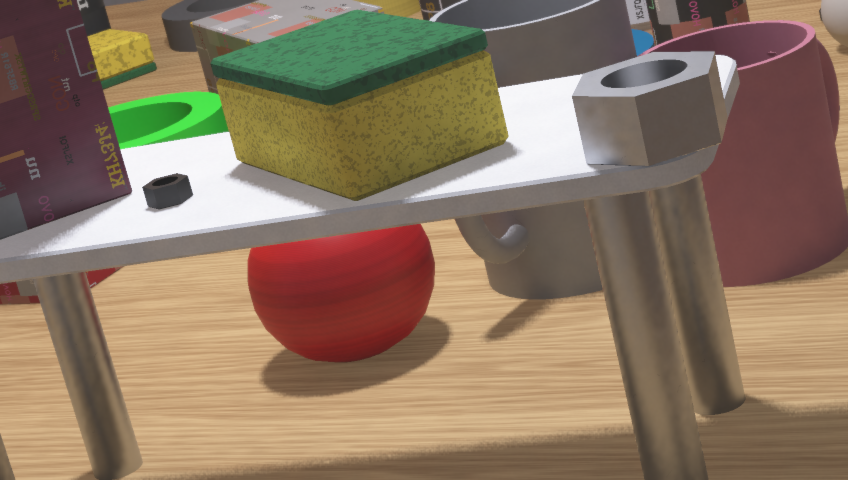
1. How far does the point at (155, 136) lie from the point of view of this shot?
The point at (155, 136) appears at a camera distance of 102.9 cm.
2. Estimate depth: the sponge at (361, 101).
The distance between the camera and the sponge at (361, 101) comes out to 58.3 cm.
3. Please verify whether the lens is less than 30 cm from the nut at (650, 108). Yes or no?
no
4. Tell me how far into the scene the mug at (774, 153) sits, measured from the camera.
Relative to the camera, the mug at (774, 153) sits at a depth of 76.4 cm.
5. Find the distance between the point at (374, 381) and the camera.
From the lens, the point at (374, 381) is about 77.8 cm away.
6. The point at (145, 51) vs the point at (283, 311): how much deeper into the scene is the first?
The depth of the point at (145, 51) minus the depth of the point at (283, 311) comes out to 64.4 cm.
